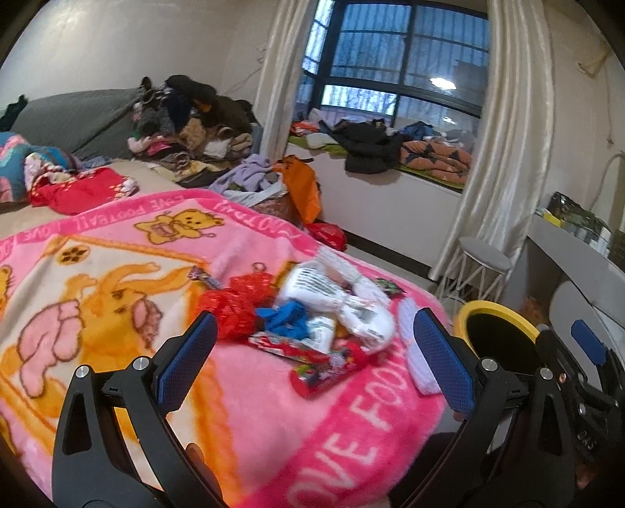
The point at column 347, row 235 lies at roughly 71.9 inches from the camera.
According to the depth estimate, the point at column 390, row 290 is 16.2 inches from the camera.
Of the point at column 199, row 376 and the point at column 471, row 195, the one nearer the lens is the point at column 199, row 376.
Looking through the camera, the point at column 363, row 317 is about 10.7 inches away.
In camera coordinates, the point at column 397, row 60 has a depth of 69.1 inches.
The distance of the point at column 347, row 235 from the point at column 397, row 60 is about 74.2 inches.
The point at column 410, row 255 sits 62.8 inches from the camera.
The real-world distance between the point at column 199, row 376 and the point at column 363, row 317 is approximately 7.7 inches.
